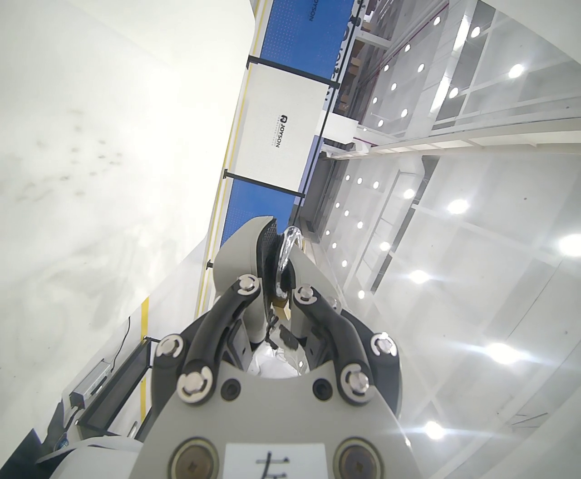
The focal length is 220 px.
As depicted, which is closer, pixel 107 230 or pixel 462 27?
pixel 107 230

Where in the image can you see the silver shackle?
[289,247]

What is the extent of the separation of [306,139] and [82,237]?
3.07 metres

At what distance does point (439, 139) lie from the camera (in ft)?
24.25

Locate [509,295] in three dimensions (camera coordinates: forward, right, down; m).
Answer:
(5.760, 6.539, 1.601)

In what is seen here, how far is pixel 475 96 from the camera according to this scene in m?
6.76

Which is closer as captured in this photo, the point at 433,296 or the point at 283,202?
the point at 283,202

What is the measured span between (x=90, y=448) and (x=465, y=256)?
30.804 feet

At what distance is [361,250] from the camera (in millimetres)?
10483

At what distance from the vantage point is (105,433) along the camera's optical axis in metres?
1.44

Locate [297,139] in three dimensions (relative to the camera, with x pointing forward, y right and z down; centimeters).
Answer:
(291.6, 21.0, -135.8)

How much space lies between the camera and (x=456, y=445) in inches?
229.87

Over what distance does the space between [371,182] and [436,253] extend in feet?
15.78

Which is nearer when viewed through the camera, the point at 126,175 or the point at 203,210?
the point at 126,175

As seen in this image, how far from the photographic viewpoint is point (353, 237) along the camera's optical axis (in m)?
11.06

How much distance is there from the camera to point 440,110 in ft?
27.06

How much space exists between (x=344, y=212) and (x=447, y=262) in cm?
557.6

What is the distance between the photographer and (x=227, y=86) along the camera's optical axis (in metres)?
0.46
